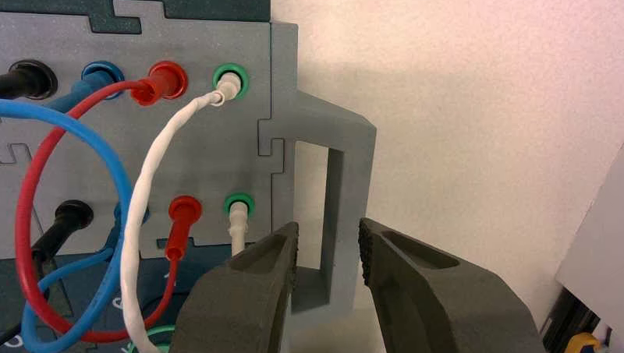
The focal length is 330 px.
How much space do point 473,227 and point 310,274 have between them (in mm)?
181

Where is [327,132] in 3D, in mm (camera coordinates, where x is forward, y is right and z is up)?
(146, 7, 20)

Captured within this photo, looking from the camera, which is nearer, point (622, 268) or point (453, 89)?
point (453, 89)

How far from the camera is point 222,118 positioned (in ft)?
0.441

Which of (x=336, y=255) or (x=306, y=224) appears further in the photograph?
(x=306, y=224)

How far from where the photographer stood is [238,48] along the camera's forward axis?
0.407 ft

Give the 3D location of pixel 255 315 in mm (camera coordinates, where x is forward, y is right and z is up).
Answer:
(70, -12, -29)

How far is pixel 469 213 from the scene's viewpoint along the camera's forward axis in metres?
0.300

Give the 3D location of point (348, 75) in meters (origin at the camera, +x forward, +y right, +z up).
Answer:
(0.226, 0.025, 0.069)

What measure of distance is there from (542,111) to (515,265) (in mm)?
164

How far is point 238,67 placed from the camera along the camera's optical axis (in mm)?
125

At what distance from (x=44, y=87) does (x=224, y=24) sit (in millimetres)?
67

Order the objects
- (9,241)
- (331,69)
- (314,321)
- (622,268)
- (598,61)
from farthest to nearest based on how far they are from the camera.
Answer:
(622,268), (598,61), (331,69), (314,321), (9,241)

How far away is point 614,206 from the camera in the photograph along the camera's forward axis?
0.302 m

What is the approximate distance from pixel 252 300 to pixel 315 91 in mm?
178

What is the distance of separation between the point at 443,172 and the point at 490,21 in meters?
0.115

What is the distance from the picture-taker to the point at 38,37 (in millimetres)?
111

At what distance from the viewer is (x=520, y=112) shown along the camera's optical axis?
0.263 m

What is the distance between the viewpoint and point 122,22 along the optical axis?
114mm

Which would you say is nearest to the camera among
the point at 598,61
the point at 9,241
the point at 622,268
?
the point at 9,241

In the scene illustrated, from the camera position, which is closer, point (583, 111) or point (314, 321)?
point (314, 321)

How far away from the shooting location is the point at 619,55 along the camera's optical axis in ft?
0.840

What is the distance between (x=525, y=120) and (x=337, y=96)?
158mm
